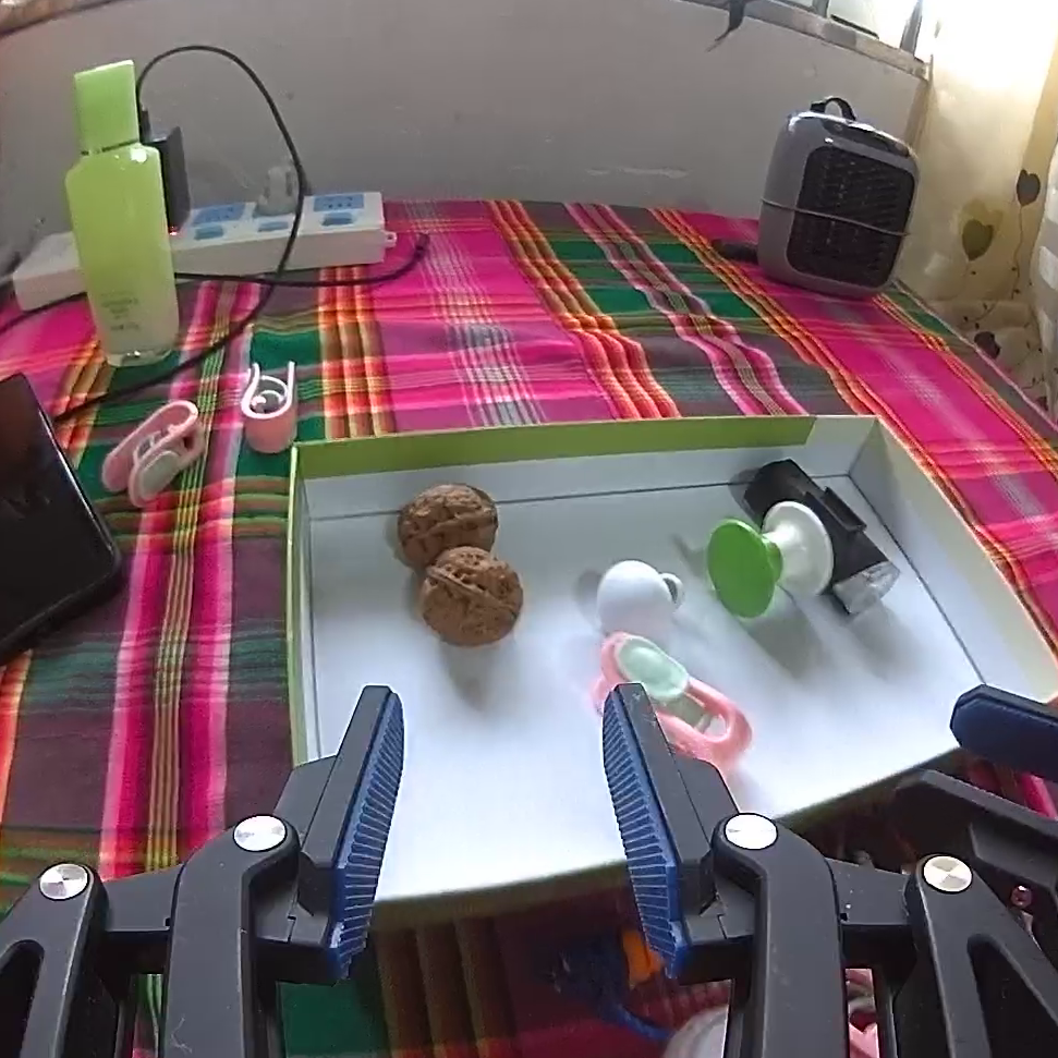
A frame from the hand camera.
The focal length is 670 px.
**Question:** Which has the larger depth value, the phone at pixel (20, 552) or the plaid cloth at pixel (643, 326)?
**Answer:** the plaid cloth

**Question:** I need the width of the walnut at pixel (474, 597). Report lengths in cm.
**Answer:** ~3.0 cm

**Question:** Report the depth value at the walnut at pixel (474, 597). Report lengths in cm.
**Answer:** ~19.0 cm

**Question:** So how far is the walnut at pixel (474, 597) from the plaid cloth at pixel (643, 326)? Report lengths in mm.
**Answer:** ~233 mm

